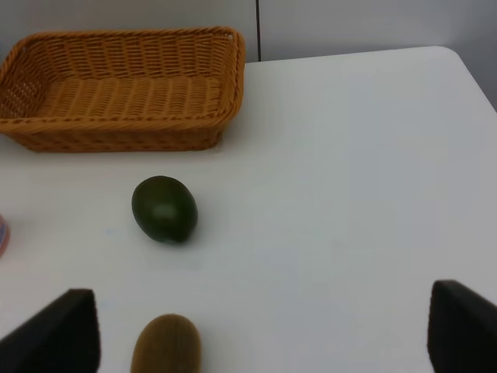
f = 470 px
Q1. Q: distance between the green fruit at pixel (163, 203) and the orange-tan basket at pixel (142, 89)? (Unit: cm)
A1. Roughly 27.8cm in a straight line.

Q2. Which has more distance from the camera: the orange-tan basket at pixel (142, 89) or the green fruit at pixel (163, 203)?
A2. My answer is the orange-tan basket.

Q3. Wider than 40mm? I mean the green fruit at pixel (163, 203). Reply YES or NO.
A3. YES

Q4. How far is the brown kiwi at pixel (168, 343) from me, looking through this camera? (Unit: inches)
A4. Depth: 13.8in.

